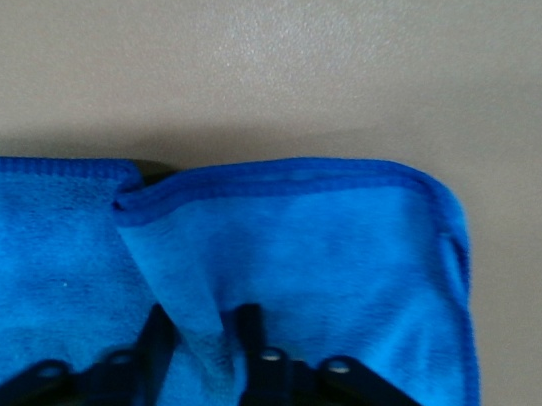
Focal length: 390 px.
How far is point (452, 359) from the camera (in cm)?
15.7
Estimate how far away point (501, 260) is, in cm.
15.2
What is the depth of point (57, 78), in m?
0.135
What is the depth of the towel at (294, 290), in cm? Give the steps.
Real size ≈ 12.3 cm
Edge pixels: (151, 290), (469, 290)
Size in pixels = 469 - 151 = 318 px
Depth = focal length · real size / size in pixels = 390 · 12.3 / 318 = 15.1 cm
